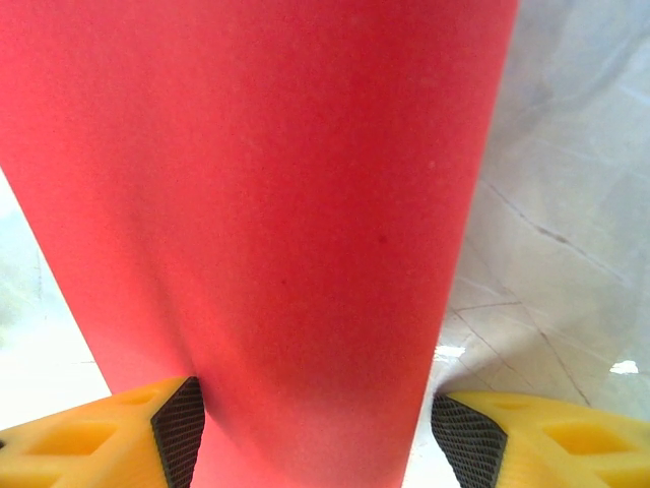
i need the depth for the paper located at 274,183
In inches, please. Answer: 2.4
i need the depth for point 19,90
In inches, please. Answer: 2.5
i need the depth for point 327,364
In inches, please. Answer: 3.1
